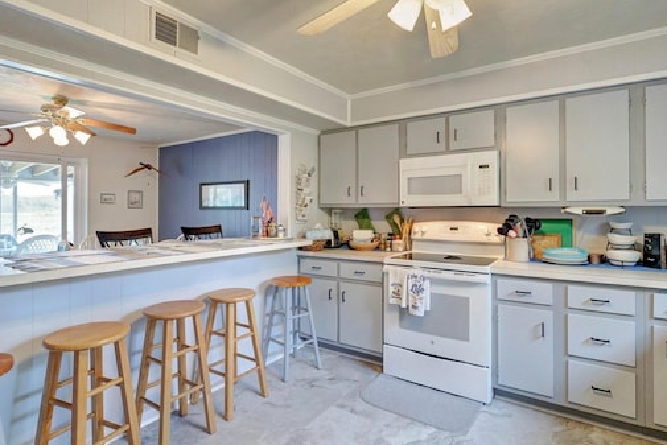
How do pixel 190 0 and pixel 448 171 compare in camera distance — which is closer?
pixel 190 0

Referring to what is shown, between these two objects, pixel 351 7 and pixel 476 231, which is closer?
pixel 351 7

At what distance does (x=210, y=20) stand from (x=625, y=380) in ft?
10.7

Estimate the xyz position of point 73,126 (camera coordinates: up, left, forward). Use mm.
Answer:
(977, 2623, 3568)

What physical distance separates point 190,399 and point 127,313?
760mm

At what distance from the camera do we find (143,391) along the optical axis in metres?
2.14

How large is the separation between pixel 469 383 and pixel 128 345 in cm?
226

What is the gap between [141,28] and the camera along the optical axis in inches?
73.7

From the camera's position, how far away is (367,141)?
3.55 m

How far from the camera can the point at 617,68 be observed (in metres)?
2.41

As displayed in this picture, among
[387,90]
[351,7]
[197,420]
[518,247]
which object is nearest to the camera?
[351,7]

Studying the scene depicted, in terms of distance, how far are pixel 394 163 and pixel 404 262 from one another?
1034 mm

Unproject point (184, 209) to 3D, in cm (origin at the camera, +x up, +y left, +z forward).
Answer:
(22, 236, 569)

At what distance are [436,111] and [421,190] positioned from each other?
2.28 feet

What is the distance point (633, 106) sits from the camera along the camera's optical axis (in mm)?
2401

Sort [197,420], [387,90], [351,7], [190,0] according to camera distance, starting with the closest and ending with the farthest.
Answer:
[351,7], [190,0], [197,420], [387,90]

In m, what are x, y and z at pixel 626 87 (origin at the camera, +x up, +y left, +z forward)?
(0.90, -1.96, 2.41)

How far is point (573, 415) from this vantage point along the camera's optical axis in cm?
239

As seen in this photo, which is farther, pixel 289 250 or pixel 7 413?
pixel 289 250

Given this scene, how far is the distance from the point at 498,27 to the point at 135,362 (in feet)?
10.1

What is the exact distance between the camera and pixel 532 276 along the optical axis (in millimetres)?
2443

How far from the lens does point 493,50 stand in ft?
8.37

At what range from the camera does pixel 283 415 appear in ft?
7.86
